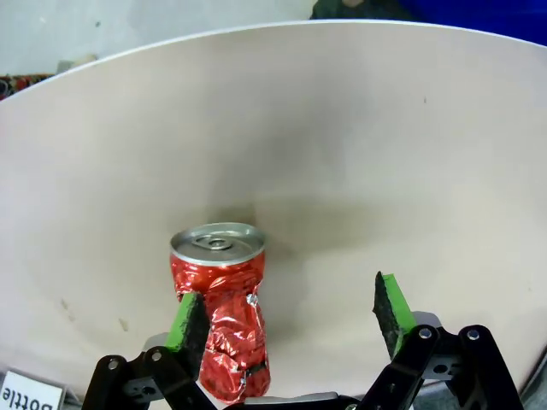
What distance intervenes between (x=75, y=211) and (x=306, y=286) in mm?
170

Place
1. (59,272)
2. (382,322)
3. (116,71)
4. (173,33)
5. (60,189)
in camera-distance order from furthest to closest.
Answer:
1. (173,33)
2. (59,272)
3. (60,189)
4. (116,71)
5. (382,322)

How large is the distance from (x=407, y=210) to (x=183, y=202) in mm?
140

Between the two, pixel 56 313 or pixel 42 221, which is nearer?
pixel 42 221

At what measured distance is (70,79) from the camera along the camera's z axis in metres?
0.157

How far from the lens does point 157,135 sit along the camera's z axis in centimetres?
17.1

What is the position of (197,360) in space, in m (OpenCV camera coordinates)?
(-0.029, 0.058, 0.107)

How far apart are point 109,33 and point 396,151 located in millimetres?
1182

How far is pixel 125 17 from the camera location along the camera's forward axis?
893 mm

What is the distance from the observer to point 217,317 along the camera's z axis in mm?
166

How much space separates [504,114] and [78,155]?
28.6 centimetres

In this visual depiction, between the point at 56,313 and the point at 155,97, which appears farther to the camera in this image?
the point at 56,313

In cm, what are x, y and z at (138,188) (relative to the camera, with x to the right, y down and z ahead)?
(-8.5, -1.3, 18.2)

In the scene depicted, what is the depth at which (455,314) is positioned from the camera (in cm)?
21.5

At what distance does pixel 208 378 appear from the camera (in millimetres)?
185

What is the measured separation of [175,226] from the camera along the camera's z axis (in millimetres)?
190

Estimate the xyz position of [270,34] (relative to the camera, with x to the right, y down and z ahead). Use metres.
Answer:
(-0.002, -0.096, 0.151)

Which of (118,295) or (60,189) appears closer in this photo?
(60,189)

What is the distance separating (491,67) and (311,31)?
0.122 meters

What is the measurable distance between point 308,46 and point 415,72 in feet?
0.213

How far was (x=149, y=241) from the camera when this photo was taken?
194mm

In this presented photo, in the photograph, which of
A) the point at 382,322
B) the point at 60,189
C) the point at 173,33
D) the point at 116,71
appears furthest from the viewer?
the point at 173,33

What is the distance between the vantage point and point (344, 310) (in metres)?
0.211
